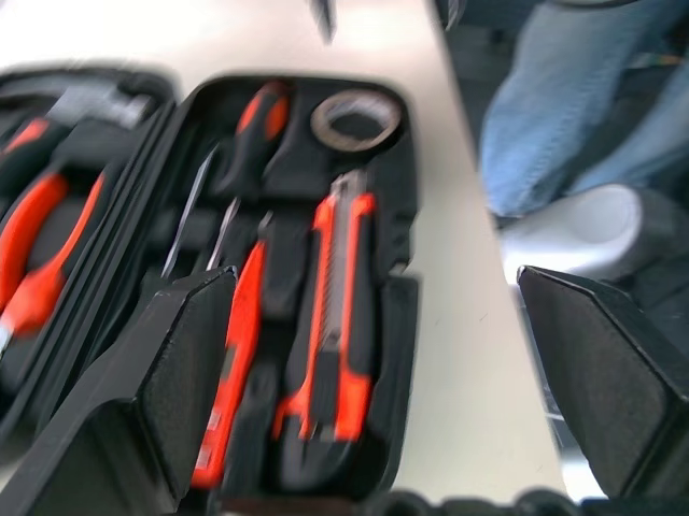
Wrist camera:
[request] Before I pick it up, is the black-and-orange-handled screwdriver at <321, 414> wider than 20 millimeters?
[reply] yes
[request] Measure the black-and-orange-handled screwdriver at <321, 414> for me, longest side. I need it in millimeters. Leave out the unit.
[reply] 144
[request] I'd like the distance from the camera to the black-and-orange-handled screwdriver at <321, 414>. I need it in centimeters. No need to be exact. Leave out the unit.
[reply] 17
